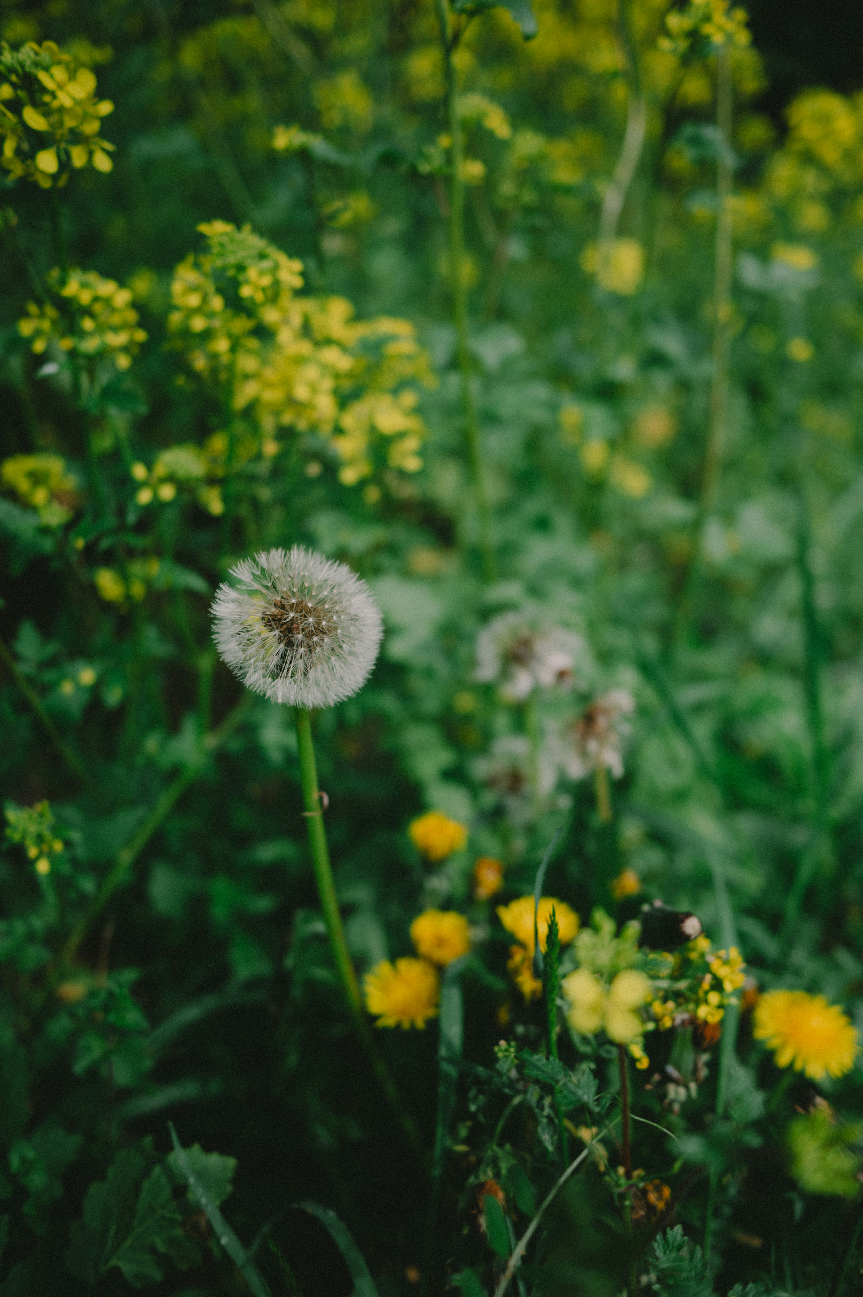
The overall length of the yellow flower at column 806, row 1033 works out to 0.031 meters.
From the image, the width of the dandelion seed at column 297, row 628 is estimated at 0.042 meters.
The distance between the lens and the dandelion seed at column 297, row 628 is 0.198 meters.
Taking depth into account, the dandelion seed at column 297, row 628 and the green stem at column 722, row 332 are 0.301 meters apart.
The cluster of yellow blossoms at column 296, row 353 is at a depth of 0.298 meters.
